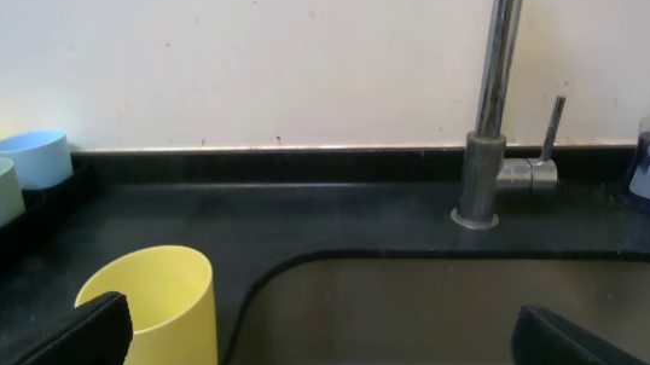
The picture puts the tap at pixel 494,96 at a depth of 35.7cm.
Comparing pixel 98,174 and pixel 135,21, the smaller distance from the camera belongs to pixel 135,21.
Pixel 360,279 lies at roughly 37.0cm from the camera.
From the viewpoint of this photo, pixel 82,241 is 41.8cm away.
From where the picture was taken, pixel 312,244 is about 39.2cm away.
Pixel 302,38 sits 44.3cm from the camera.
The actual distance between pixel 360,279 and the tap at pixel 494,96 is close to 20.8cm.
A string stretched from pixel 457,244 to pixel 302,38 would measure 27.6cm.
